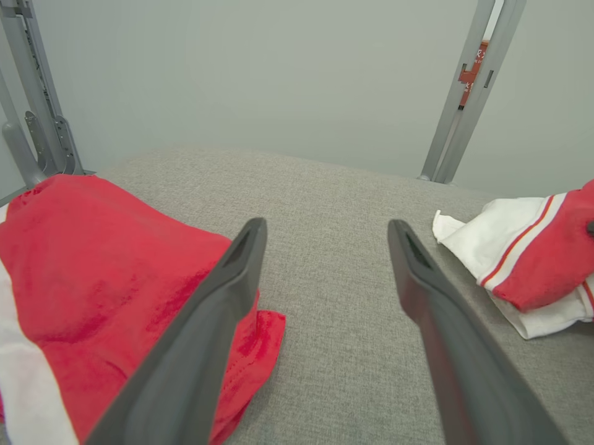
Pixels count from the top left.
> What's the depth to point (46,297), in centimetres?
19.3 cm
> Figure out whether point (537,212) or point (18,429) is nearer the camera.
point (18,429)
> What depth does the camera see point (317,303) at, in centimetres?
23.2 cm
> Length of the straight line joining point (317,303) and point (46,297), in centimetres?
17.6 cm
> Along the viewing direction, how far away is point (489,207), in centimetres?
28.8 cm
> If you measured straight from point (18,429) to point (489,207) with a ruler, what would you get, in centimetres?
37.3 cm
